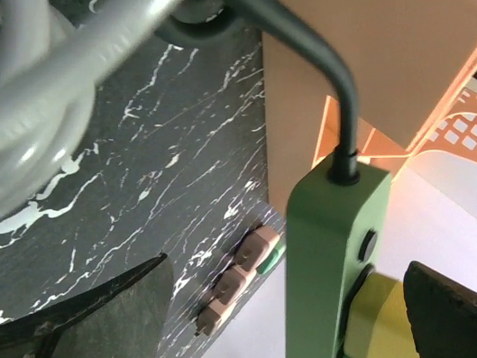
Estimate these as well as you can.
The lateral offset of the strip at [325, 291] from the gripper fingertips is 17 mm right.
